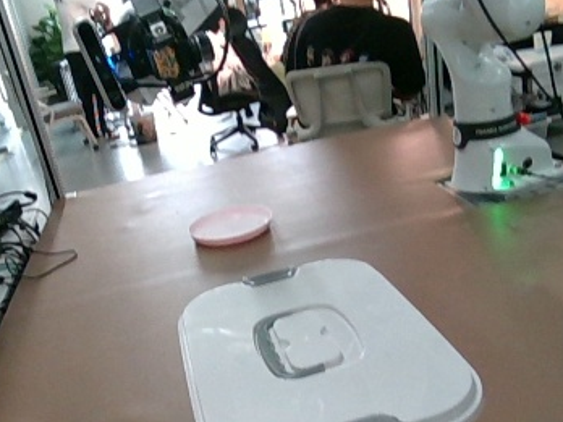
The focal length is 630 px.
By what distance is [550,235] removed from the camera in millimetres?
1078

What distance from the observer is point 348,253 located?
3.770 ft

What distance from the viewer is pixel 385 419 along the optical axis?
0.475 meters

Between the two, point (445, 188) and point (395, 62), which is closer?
point (445, 188)

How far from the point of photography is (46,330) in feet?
3.444

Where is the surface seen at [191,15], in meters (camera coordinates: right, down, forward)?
(-0.113, -0.242, 0.804)

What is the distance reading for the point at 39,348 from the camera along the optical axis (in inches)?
39.23

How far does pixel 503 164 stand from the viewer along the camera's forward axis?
1265 millimetres

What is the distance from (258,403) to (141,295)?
646 millimetres

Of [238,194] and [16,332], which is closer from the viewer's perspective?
[16,332]

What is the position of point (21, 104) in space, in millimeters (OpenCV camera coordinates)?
(-705, -288, 1696)

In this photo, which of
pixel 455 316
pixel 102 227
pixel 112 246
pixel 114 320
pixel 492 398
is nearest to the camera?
pixel 492 398

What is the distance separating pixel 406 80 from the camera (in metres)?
2.709

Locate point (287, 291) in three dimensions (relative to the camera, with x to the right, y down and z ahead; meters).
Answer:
(0.006, 0.092, 0.705)

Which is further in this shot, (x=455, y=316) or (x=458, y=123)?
(x=458, y=123)

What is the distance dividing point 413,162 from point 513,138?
34.8 centimetres

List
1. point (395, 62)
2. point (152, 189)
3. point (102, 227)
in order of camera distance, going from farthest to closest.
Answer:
point (395, 62), point (152, 189), point (102, 227)

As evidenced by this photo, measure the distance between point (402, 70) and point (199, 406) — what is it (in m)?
2.353

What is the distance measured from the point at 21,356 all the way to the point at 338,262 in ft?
1.856

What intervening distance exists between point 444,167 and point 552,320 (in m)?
0.716

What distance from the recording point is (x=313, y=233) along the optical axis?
4.143 feet

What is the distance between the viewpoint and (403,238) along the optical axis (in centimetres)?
116.5

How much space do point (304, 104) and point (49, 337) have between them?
6.303 ft
